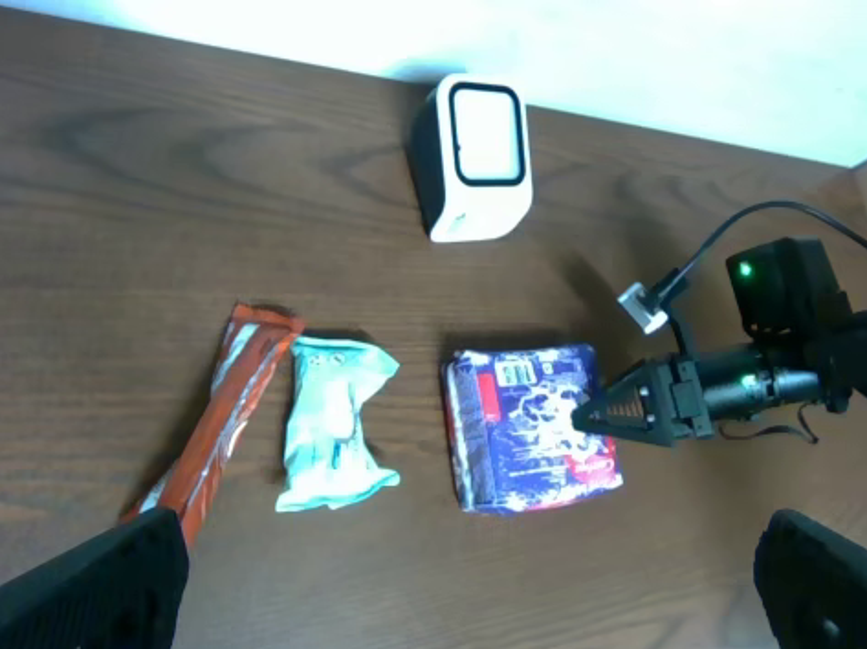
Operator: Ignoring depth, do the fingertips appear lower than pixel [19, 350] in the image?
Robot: Yep.
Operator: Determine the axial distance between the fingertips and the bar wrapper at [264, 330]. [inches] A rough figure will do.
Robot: 12
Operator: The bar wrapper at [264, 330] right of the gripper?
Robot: Nope.
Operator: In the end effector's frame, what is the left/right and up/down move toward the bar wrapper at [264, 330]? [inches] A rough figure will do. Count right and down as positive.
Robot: [-6, 4]
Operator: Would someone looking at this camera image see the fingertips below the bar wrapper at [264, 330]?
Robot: Yep.
